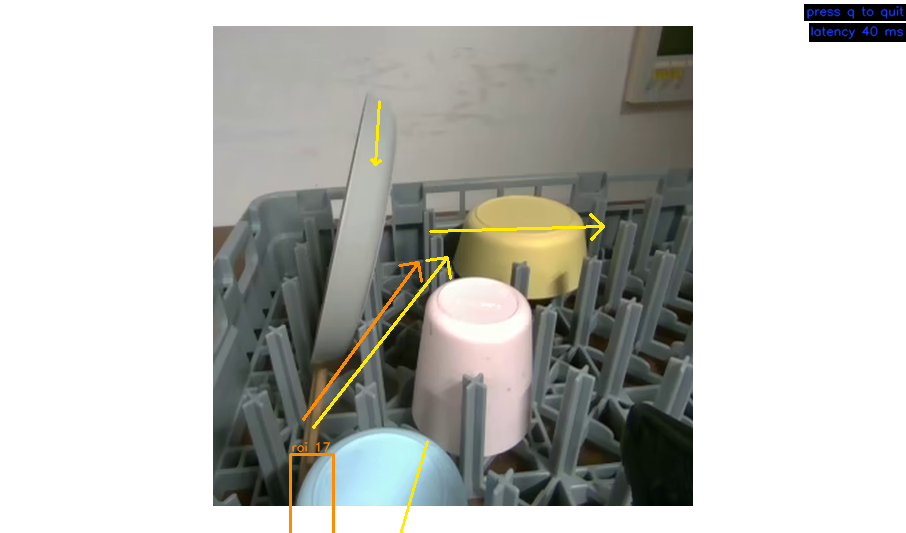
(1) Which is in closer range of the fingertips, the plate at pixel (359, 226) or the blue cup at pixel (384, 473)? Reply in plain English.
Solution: From the fingertips, the nearer of the plate at pixel (359, 226) and the blue cup at pixel (384, 473) is the blue cup.
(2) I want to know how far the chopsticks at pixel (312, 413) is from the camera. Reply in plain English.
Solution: The camera sees the chopsticks at pixel (312, 413) at a depth of 0.288 m.
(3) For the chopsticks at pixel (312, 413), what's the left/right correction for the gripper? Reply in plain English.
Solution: Relative to the jaws, the side-to-side position of the chopsticks at pixel (312, 413) is 0.068 m to the left.
